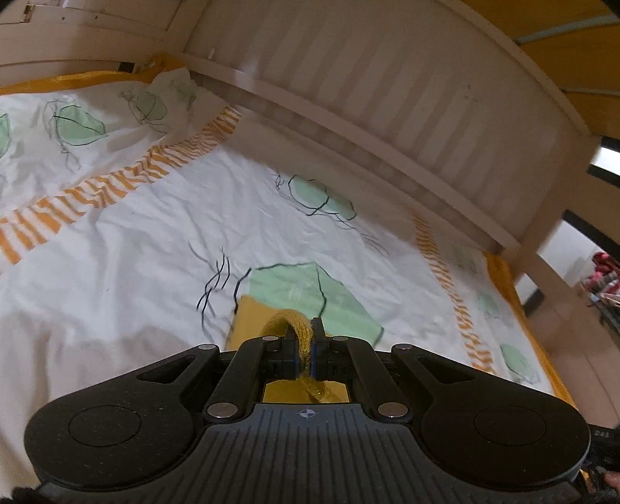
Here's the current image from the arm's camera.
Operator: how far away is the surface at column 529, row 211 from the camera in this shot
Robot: 1123 mm.
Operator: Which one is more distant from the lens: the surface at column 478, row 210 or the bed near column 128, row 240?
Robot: The surface at column 478, row 210.
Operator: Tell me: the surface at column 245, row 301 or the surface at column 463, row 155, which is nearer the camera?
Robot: The surface at column 245, row 301.
